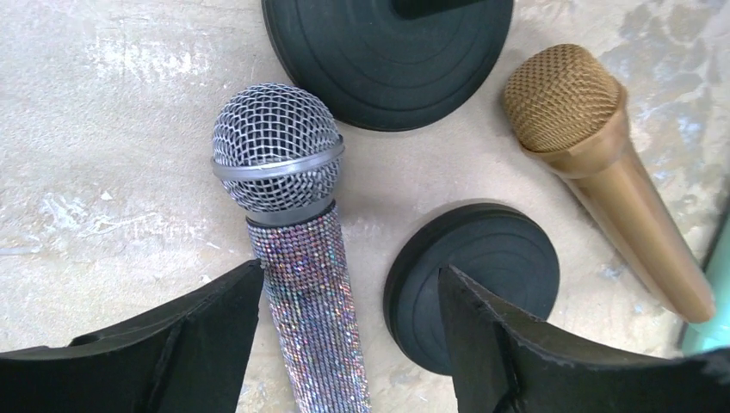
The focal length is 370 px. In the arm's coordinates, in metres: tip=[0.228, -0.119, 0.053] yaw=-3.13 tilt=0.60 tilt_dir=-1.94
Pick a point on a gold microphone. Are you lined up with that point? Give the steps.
Gold microphone: at (564, 98)
Where the gripper would land if lowered straight down: (345, 260)
Error right in the image ≈ 0.092 m
Error up in the image ≈ 0.068 m
Image right, in the arm's axes = (cos(yaw), sin(yaw)) = (cos(-3.13), sin(-3.13)) = (-1.000, -0.012)
Image up, in the arm's axes = (-sin(yaw), cos(yaw)) = (0.012, -1.000)
Move = error right × image right + error up × image up = 0.092 × (-1.000, -0.012) + 0.068 × (0.012, -1.000) = (-0.091, -0.069) m
Target = tip + move = (0.228, -0.119) + (-0.091, -0.069) = (0.137, -0.188) m
Length of the move = √((-0.091)² + (-0.069)²) = 0.114 m
Lined up (within 0.02 m)? 0.114 ≥ 0.02, so no
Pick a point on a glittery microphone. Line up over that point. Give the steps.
Glittery microphone: at (277, 139)
Where the gripper would land if lowered straight down: (345, 260)
Error right in the image ≈ -0.025 m
Error up in the image ≈ 0.053 m
Image right, in the arm's axes = (cos(yaw), sin(yaw)) = (cos(-3.13), sin(-3.13)) = (-1.000, -0.012)
Image up, in the arm's axes = (-sin(yaw), cos(yaw)) = (0.012, -1.000)
Move = error right × image right + error up × image up = -0.025 × (-1.000, -0.012) + 0.053 × (0.012, -1.000) = (0.026, -0.053) m
Target = tip + move = (0.228, -0.119) + (0.026, -0.053) = (0.254, -0.172) m
Length of the move = √(0.026² + (-0.053)²) = 0.059 m
Lined up before the move (within 0.02 m)? 0.059 ≥ 0.02, so no
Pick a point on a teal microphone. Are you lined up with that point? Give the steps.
Teal microphone: at (708, 335)
Where the gripper would land if lowered straight down: (345, 260)
Error right in the image ≈ 0.273 m
Error up in the image ≈ -0.096 m
Image right, in the arm's axes = (cos(yaw), sin(yaw)) = (cos(-3.13), sin(-3.13)) = (-1.000, -0.012)
Image up, in the arm's axes = (-sin(yaw), cos(yaw)) = (0.012, -1.000)
Move = error right × image right + error up × image up = 0.273 × (-1.000, -0.012) + (-0.096) × (0.012, -1.000) = (-0.274, 0.093) m
Target = tip + move = (0.228, -0.119) + (-0.274, 0.093) = (-0.046, -0.026) m
Length of the move = √((-0.274)² + 0.093²) = 0.289 m
Lined up (within 0.02 m)? 0.289 ≥ 0.02, so no
